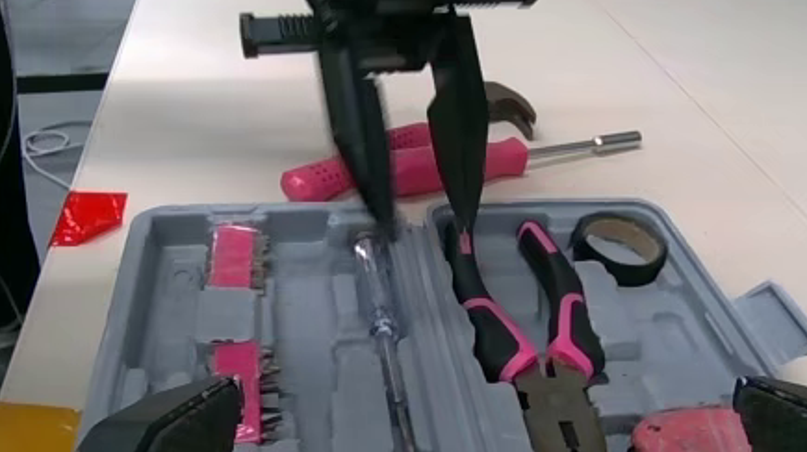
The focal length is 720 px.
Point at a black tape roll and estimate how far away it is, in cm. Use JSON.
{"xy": [631, 232], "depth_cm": 34.2}
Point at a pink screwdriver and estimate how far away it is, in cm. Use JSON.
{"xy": [318, 182], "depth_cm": 36.4}
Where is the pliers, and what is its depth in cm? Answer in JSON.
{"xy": [551, 382], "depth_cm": 26.3}
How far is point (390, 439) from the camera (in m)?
0.24
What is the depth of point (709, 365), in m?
0.28
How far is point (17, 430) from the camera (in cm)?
24.7
